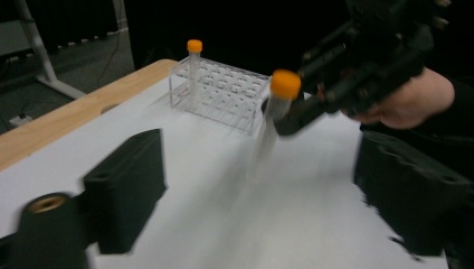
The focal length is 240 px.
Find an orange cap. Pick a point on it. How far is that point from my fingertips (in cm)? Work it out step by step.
Where the fingertips would meet: pixel (257, 151), depth ≈ 11.4 cm
Orange cap: pixel (285, 84), depth ≈ 17.1 cm
Ahead = object depth − fingertip depth = 17.1 − 11.4 = 5.7 cm
Right of the fingertips ≈ 2.5 cm
Down from the fingertips ≈ -4.3 cm
Straight-line distance = √(ahead² + right² + down²) = √(5.7² + 2.5² + (-4.3)²) = 7.6 cm
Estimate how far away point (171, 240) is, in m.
0.248
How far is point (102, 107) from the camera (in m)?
0.443
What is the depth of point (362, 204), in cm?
31.1
